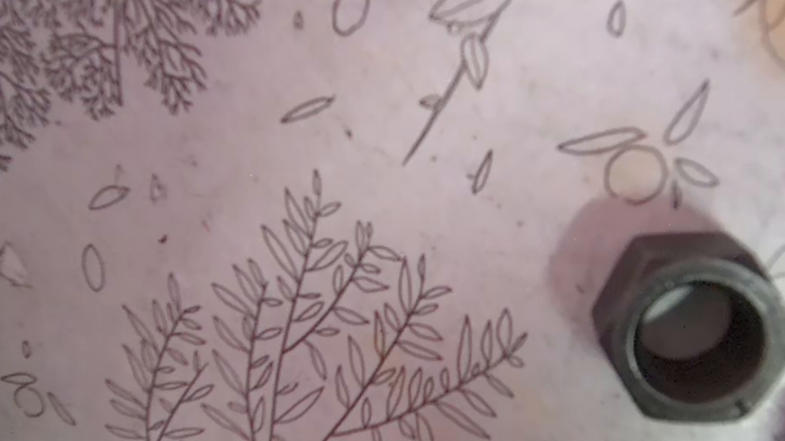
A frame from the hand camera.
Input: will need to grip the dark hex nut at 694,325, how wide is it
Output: 0.8 in
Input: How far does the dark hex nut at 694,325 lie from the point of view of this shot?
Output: 3.0 in
